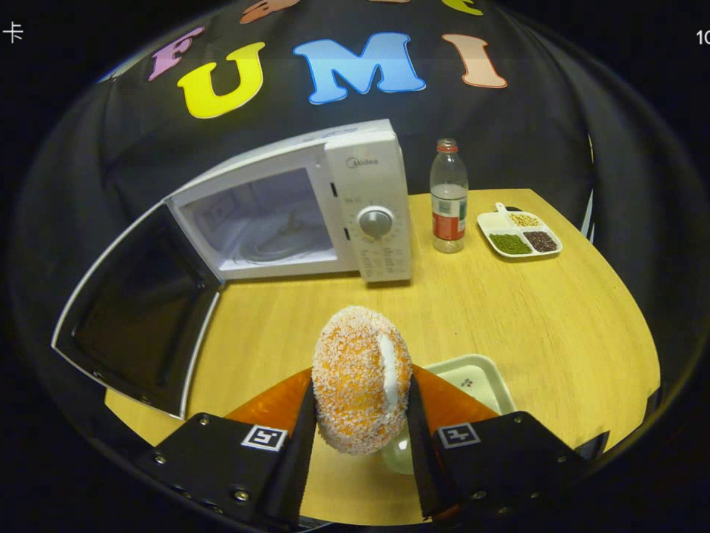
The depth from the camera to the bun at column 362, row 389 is 100 mm.
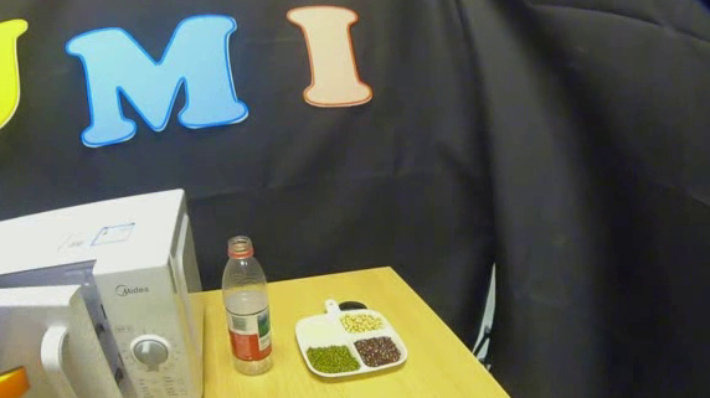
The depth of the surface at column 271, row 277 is 766 mm.
